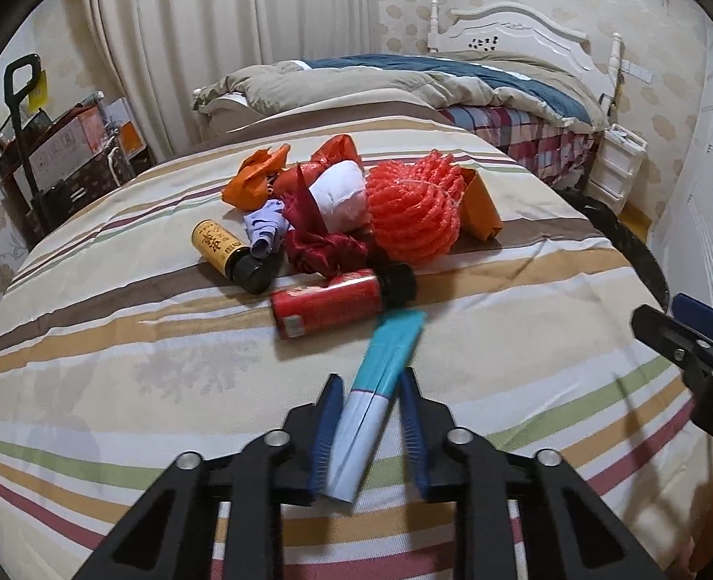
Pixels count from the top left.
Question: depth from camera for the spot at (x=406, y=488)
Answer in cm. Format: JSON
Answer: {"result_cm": 9.4}

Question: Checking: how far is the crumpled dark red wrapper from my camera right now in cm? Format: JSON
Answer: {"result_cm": 14.0}

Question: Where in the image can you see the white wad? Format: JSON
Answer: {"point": [342, 200]}

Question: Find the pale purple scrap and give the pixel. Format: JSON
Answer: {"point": [264, 226]}

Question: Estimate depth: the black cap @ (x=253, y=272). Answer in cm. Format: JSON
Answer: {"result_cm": 15.6}

